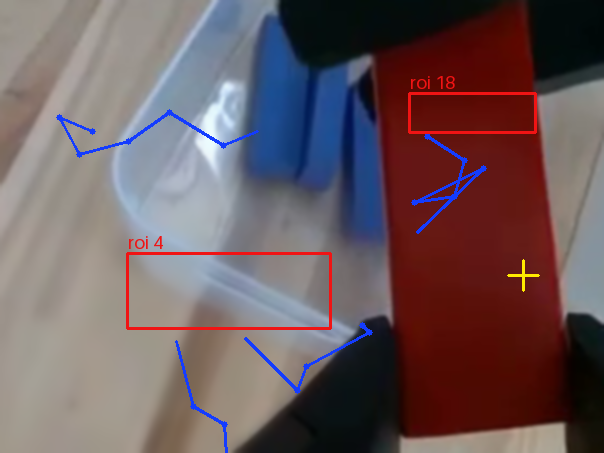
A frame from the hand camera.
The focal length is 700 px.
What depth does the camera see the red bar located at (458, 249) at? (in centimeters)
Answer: approximately 9.9 cm
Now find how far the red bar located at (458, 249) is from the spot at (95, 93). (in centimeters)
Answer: approximately 25.5 cm
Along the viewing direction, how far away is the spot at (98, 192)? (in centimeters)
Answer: approximately 30.8 cm
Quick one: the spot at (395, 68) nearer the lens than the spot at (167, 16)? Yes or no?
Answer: yes
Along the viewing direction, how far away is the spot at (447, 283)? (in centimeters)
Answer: approximately 9.8 cm
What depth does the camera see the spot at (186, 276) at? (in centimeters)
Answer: approximately 30.1 cm
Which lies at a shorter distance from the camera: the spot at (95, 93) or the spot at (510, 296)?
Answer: the spot at (510, 296)
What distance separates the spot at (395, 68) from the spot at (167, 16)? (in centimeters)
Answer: approximately 25.9 cm
